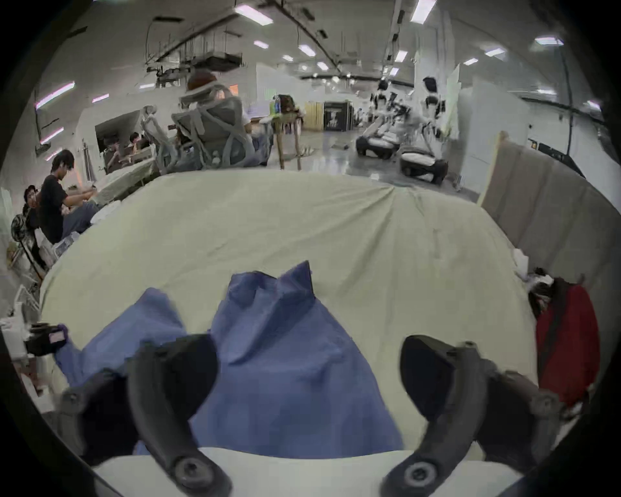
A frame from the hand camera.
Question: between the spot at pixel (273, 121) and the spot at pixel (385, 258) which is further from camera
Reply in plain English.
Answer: Of the spot at pixel (273, 121) and the spot at pixel (385, 258), the more remote from the camera is the spot at pixel (273, 121).

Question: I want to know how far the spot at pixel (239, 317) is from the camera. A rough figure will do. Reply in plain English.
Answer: From the viewpoint of this photo, the spot at pixel (239, 317) is 24 cm away.

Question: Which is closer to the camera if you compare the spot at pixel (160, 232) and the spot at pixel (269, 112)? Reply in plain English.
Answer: When the spot at pixel (160, 232) and the spot at pixel (269, 112) are compared by distance to the camera, the closer is the spot at pixel (160, 232).

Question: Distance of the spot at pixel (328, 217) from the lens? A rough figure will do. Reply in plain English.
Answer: From the viewpoint of this photo, the spot at pixel (328, 217) is 47 cm away.

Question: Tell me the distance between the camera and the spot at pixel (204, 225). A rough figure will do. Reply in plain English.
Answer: The depth at the spot at pixel (204, 225) is 45 cm.

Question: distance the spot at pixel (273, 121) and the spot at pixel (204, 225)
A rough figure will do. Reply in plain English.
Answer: Between the spot at pixel (273, 121) and the spot at pixel (204, 225), the distance is 138 cm.

